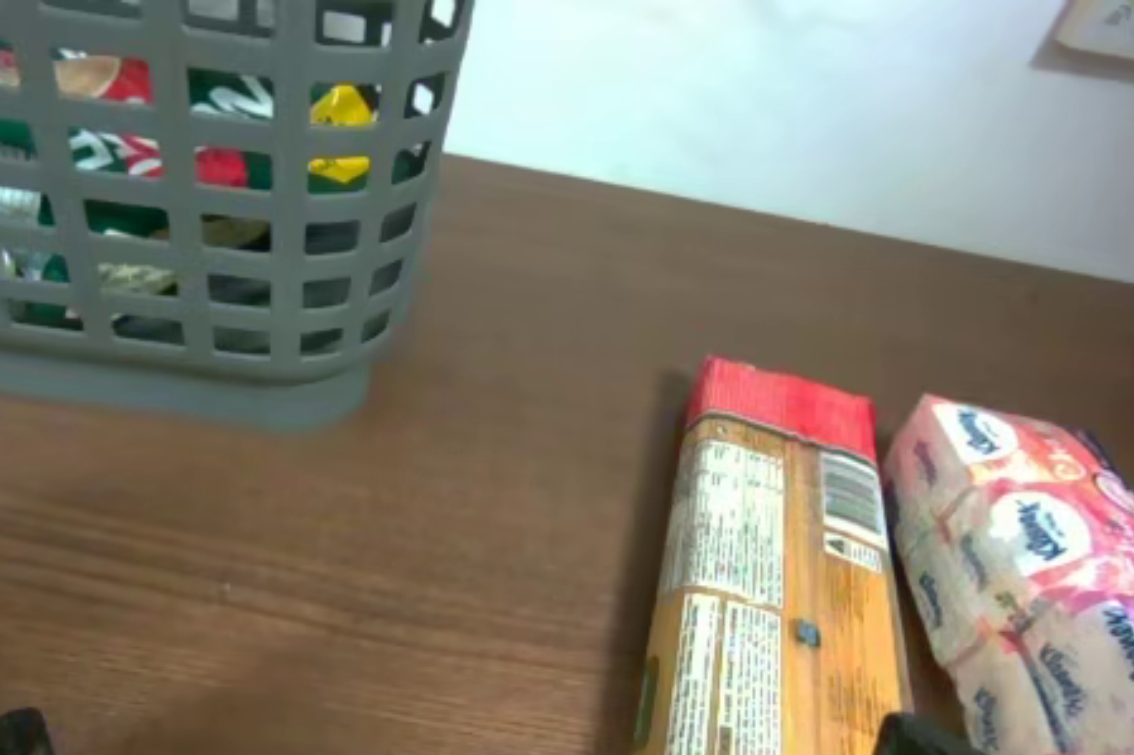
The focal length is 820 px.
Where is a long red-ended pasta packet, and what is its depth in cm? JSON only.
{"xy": [761, 660], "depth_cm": 25.5}
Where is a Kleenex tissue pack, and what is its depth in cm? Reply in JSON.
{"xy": [1041, 594], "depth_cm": 26.5}
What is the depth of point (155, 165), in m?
0.249
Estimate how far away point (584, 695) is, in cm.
27.2
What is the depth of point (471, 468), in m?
0.346
